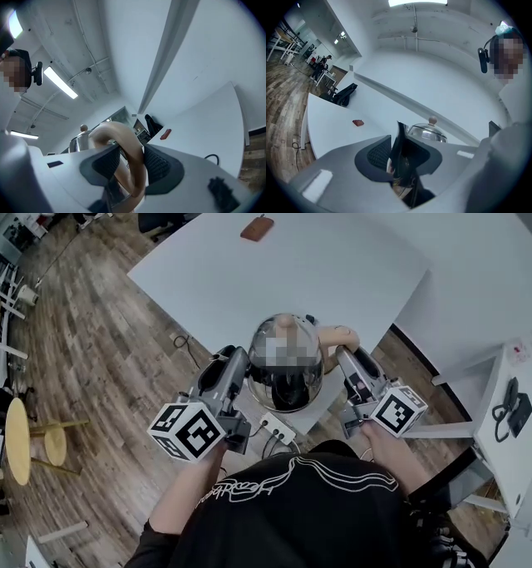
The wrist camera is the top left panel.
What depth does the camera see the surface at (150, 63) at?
~860 mm
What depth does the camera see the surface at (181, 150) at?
~286 mm
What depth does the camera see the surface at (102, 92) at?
~3197 mm
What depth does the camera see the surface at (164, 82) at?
~1056 mm
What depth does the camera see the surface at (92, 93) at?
~2821 mm
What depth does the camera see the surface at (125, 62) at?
~1329 mm
